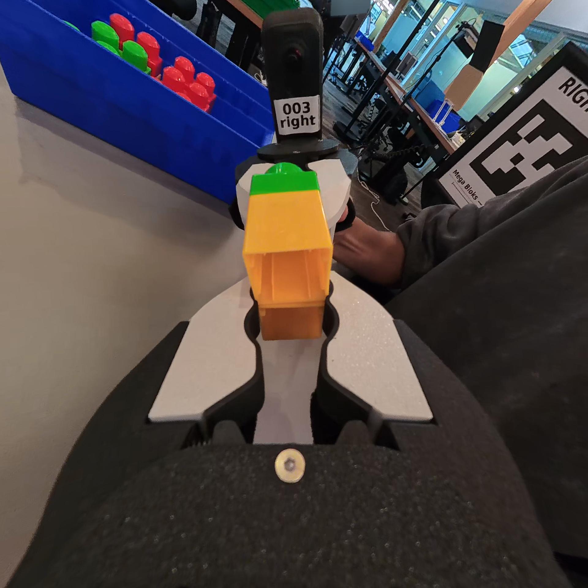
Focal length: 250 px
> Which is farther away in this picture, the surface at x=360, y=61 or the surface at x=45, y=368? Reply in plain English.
Measured from the camera, the farther of the surface at x=360, y=61 and the surface at x=45, y=368 is the surface at x=360, y=61.
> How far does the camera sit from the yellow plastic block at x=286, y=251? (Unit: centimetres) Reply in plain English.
The yellow plastic block at x=286, y=251 lies at roughly 9.2 cm from the camera.
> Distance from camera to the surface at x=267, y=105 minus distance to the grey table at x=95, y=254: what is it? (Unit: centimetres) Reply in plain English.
The depth of the surface at x=267, y=105 exceeds that of the grey table at x=95, y=254 by 19.4 cm.
